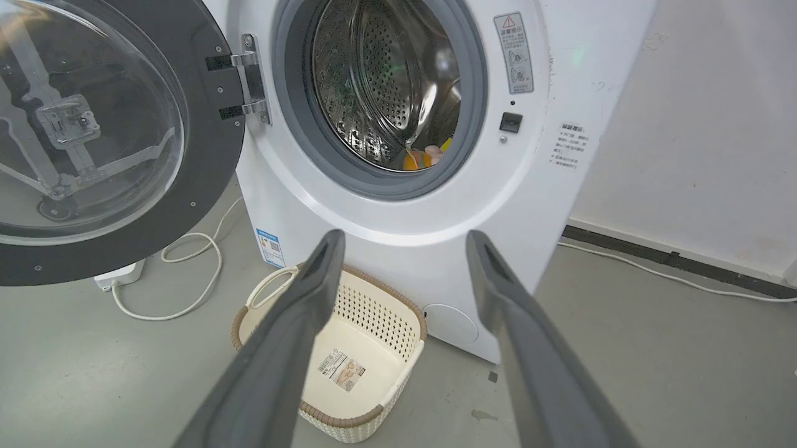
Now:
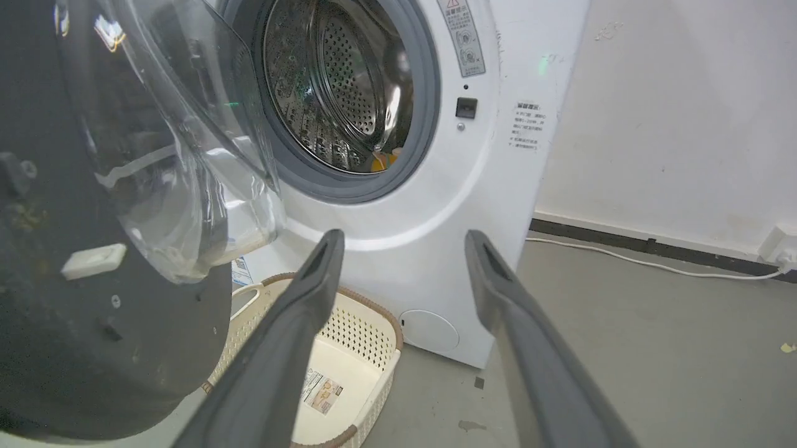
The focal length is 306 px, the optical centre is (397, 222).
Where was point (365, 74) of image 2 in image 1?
[403, 69]
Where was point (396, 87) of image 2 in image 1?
[433, 84]
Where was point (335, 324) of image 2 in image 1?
[361, 310]
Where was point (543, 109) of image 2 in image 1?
[587, 132]
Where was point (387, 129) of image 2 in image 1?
[420, 124]
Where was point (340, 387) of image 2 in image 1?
[363, 368]
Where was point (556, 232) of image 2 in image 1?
[581, 238]
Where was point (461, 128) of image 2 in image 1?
[503, 141]
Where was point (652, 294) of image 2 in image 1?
[670, 307]
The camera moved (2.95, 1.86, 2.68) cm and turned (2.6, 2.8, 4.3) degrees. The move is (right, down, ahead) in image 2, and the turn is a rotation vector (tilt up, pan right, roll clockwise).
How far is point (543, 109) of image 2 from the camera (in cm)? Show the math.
In image 1: (587, 132)
Lens distortion: small
Corrected for the turn = (587, 132) rotated by (-2.6, -2.8, -4.3) degrees = (558, 136)
Parallax in y = 136 - 109 = 27 px
Pixels from centre = 136 - 222 = -86 px
Depth = (focal length × move down - pixels from centre × move ahead) / parallax = (306 × 1.86 - (-86) × 2.68) / 27 = (569.16 - (-230.48)) / 27 = 799.64 / 27 = 29.6 cm
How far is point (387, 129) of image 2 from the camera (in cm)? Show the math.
In image 1: (420, 124)
Lens distortion: small
Corrected for the turn = (420, 124) rotated by (-2.6, -2.8, -4.3) degrees = (398, 138)
Parallax in x = 398 - 387 = 11 px
Pixels from centre = 398 - 397 = 1 px
Depth = (focal length × move right - pixels from centre × move ahead) / parallax = (306 × 2.95 - 1 × 2.68) / 11 = (902.7 - 2.68) / 11 = 900.02 / 11 = 81.8 cm
